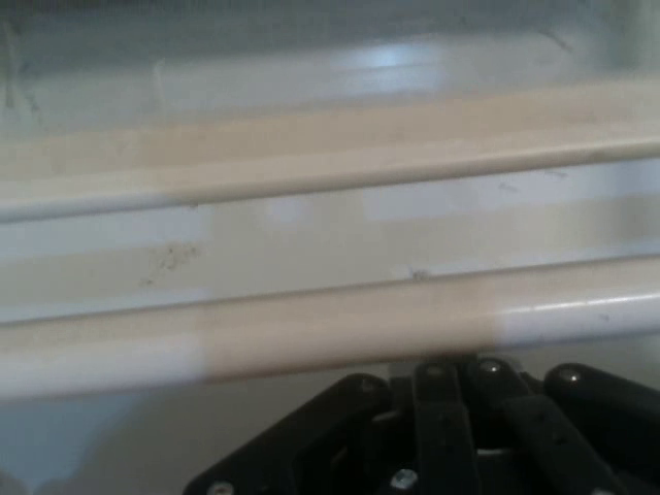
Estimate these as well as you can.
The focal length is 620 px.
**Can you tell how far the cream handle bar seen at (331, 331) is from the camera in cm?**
15 cm

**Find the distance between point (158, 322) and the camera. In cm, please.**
15 cm

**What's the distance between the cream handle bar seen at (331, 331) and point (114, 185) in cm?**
6 cm

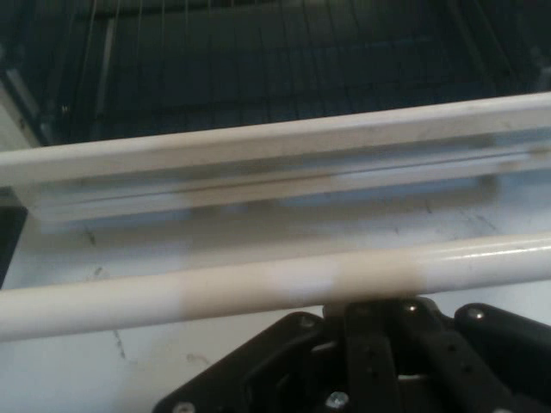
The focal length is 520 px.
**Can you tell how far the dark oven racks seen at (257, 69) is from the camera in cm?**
53 cm

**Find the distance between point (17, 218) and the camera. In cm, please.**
45 cm

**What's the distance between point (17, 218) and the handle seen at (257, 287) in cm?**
37 cm

